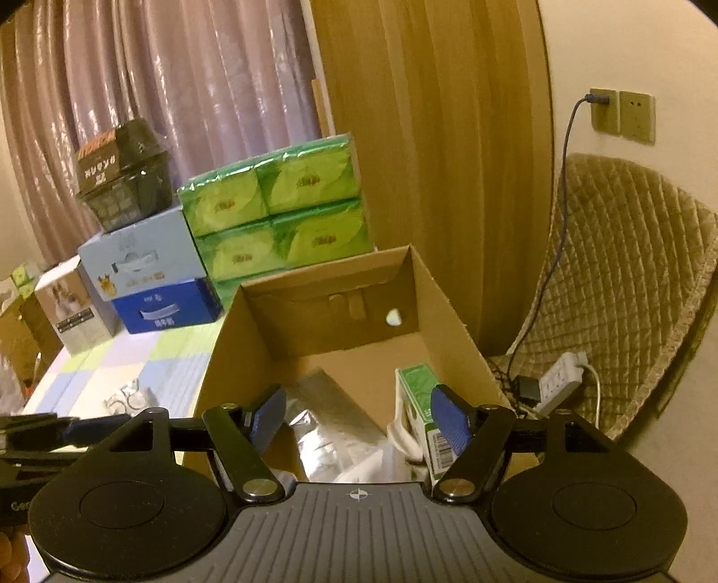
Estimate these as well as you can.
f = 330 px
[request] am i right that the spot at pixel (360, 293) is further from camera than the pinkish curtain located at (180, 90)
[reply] no
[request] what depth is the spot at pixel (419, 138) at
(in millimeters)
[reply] Somewhere near 603 mm.
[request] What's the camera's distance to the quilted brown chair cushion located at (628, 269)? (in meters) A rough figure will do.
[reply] 0.42 m.
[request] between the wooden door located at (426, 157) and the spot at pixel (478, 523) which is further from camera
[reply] That would be the wooden door located at (426, 157).
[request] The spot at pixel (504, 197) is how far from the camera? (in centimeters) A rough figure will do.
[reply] It's roughly 69 cm from the lens.
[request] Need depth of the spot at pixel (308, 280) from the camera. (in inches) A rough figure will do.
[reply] Approximately 15 in.
